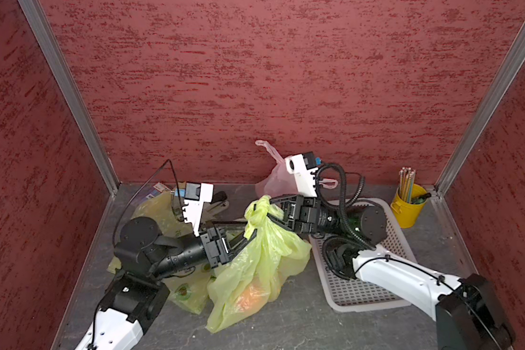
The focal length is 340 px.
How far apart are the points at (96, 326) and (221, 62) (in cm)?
71.6
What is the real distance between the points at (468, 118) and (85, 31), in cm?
110.3
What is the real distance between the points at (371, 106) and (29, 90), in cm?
90.2
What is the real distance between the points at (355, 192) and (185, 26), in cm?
61.0
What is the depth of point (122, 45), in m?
0.89
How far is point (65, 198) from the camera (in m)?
0.97
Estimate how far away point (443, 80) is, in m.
0.96
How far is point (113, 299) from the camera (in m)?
0.52
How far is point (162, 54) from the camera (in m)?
0.90
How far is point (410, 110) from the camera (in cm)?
102.6
